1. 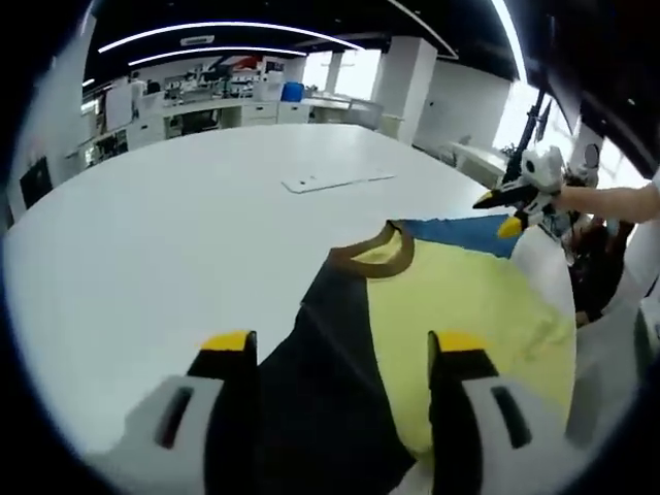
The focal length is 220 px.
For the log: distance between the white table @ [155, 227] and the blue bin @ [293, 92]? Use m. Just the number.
2.502
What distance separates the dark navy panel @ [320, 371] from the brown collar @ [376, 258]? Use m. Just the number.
0.151
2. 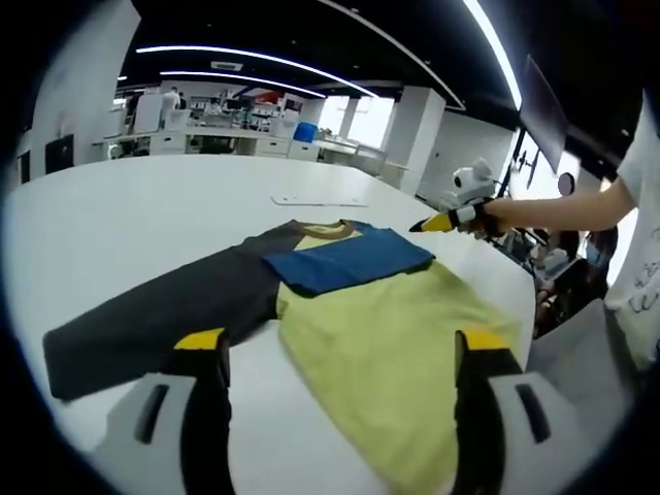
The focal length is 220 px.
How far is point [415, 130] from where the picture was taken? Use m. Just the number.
3.845
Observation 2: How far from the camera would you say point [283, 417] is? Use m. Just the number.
0.125
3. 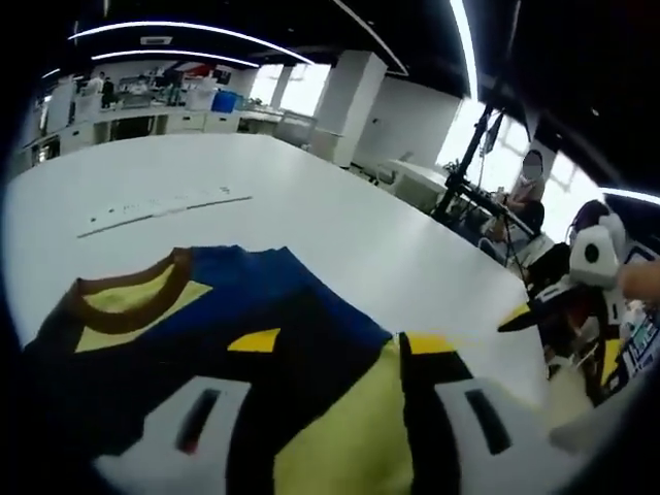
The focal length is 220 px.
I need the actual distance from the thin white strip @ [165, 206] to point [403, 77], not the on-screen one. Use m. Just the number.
5.434
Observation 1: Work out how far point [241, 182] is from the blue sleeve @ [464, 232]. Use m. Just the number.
0.425
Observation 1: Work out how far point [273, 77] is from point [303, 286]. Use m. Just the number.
2.494
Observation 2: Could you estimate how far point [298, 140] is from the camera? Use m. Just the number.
2.501
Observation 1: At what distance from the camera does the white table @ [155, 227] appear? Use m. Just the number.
0.229
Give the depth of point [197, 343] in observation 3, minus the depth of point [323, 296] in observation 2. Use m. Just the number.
-0.144
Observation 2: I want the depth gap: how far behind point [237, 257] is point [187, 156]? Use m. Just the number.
0.438
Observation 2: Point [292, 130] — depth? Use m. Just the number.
2.323
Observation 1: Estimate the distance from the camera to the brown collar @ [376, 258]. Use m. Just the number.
0.260
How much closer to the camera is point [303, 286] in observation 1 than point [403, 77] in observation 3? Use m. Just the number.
3.572
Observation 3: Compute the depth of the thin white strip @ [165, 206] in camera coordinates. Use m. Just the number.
0.227
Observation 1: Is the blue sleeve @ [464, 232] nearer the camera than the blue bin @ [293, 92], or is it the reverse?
blue sleeve
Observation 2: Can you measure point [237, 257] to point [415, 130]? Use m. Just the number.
4.571
